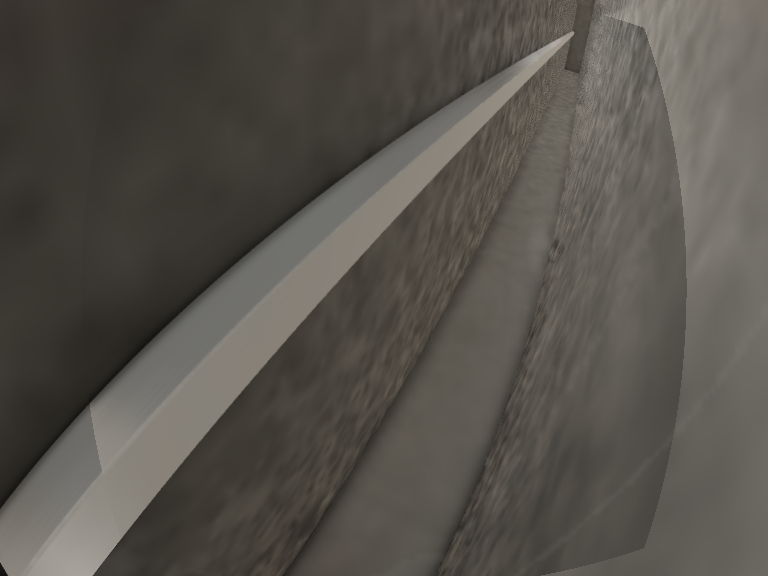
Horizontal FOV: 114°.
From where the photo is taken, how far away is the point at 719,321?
116 mm

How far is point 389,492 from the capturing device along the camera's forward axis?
623 millimetres

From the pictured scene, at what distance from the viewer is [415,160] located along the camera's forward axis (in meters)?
0.28

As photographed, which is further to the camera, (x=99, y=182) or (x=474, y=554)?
(x=474, y=554)

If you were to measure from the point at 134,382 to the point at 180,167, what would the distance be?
0.292 feet

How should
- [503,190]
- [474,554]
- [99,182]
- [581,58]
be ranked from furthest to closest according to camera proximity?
[581,58], [503,190], [474,554], [99,182]

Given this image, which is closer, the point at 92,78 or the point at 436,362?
the point at 92,78

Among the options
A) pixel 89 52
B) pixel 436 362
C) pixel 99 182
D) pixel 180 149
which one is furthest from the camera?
pixel 436 362

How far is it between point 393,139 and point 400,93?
4.0 centimetres

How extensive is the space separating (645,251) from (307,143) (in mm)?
249

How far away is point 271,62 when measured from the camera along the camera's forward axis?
0.494ft

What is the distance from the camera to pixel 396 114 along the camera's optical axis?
0.957 feet

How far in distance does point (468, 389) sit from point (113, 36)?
813 millimetres

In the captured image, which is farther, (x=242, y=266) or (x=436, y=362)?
(x=436, y=362)

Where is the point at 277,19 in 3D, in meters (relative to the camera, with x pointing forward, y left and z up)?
(0.140, 0.048, 0.121)

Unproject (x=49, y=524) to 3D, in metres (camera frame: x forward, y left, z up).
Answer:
(0.082, 0.121, -0.085)

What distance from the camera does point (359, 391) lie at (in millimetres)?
495

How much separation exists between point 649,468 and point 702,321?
0.227 feet

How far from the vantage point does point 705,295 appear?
0.13 m

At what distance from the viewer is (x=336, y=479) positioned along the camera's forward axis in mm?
568

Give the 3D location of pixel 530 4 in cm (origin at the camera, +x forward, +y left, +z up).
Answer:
(66.2, -33.1, 64.1)

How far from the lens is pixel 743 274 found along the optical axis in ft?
0.34

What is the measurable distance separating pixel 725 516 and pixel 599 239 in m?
0.43
